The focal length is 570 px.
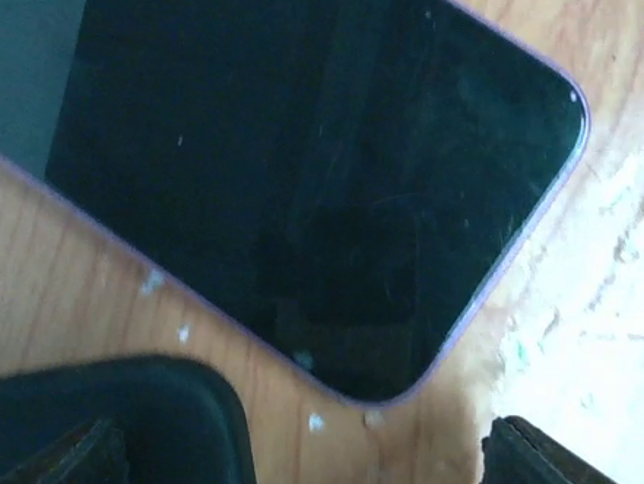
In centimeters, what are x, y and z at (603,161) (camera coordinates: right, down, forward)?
(5.3, -1.5, 10.9)

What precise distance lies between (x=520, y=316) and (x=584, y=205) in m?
0.024

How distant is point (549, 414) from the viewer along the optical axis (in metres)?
0.106

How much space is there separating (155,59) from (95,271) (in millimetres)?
42

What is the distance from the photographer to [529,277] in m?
0.108

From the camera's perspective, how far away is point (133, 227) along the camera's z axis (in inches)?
4.05

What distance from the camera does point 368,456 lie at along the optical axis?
0.107 m

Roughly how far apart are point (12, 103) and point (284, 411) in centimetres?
7.7

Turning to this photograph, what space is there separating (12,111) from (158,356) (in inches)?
2.11

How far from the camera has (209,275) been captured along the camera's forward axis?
102mm

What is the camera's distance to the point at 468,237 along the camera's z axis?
10.2 centimetres

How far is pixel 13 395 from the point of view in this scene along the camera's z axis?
0.099 metres

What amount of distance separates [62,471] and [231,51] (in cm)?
7.5

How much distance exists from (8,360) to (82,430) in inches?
1.49

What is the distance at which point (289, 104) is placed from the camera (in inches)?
4.09

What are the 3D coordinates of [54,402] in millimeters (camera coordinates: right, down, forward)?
(-48, 29, 99)

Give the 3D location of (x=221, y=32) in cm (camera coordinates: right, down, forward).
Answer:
(-1.9, -3.9, 10.5)

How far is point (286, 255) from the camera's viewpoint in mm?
102
